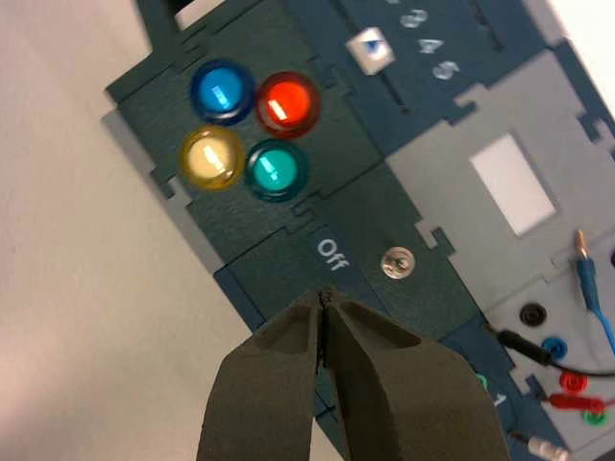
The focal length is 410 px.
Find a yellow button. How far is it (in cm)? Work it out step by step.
Pixel: (212, 157)
Opposite edges: (212, 126), (212, 189)
Size in pixels = 189 - 126 = 63 px
Physical size ~ 3.2 cm
Depth = focal length * physical size / size in pixels = 410 * 3.2 / 63 = 20.8 cm
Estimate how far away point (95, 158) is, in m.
0.296
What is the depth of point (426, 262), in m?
0.217
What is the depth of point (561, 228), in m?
0.215
